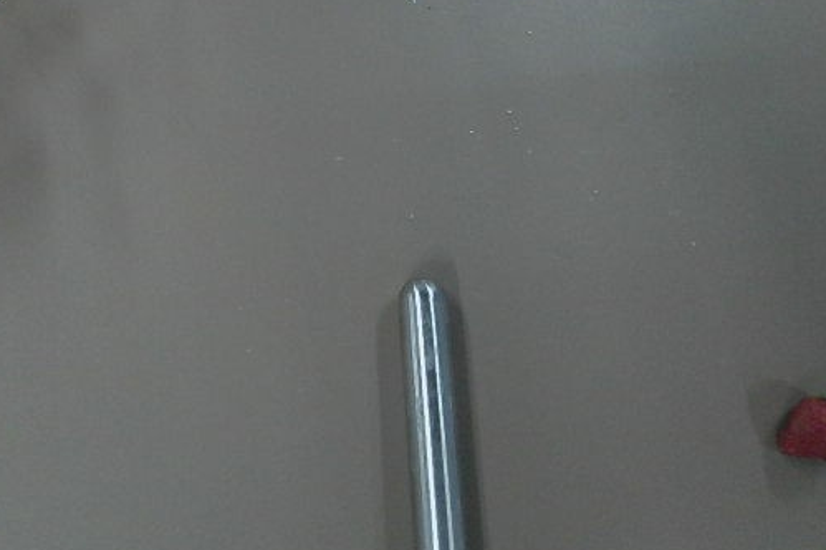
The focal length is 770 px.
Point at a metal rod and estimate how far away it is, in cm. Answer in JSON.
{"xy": [424, 305], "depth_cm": 37.8}
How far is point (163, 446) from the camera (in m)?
0.367
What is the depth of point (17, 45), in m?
0.411
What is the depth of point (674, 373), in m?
0.393
